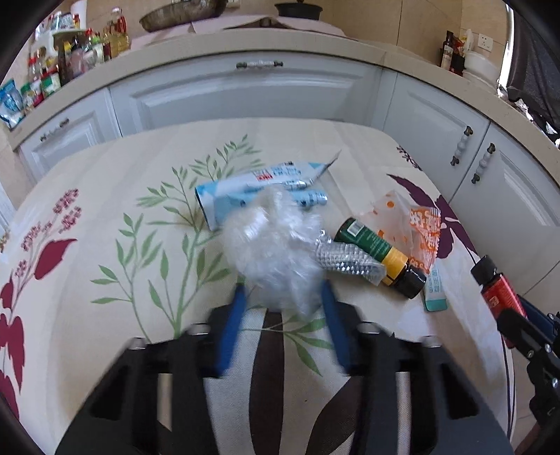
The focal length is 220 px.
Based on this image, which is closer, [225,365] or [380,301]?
[225,365]

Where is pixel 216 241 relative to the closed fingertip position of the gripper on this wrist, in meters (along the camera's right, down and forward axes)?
(-0.048, -0.030, 0.020)

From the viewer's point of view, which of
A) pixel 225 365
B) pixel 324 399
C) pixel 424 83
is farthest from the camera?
pixel 424 83

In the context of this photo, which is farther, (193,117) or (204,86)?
(193,117)

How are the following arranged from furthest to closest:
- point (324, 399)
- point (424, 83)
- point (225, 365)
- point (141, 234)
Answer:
point (424, 83) > point (141, 234) > point (324, 399) > point (225, 365)

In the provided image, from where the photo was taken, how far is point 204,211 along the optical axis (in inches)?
5.88

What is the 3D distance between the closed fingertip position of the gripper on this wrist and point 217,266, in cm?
4.7

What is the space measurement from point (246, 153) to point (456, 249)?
0.25m

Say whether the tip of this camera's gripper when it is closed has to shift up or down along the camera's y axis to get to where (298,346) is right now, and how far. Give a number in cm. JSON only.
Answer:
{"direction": "down", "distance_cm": 2.7}

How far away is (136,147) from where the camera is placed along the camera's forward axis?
0.846 feet

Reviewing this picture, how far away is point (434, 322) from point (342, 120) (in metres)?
0.68

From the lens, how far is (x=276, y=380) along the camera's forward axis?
9.5 cm

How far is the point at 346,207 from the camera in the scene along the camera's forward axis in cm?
18.0

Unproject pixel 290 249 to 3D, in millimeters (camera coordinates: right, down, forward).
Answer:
(4, 7, 104)

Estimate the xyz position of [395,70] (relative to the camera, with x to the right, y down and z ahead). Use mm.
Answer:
(350, -513, 449)

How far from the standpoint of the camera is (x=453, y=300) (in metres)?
0.12

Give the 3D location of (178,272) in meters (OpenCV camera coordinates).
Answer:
(-0.071, 0.026, 0.132)

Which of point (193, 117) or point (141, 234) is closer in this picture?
point (141, 234)

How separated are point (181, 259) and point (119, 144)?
0.32 m

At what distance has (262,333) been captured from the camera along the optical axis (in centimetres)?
11.2

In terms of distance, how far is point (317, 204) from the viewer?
0.561 feet

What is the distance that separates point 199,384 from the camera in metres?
0.05

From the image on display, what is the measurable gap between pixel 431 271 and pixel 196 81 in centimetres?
57.9

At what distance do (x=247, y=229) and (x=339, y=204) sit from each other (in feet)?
0.34

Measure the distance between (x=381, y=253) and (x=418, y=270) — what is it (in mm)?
31

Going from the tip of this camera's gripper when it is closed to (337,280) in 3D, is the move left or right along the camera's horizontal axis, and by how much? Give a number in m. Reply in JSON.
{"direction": "right", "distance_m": 0.036}

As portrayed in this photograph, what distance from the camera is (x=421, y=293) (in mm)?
128
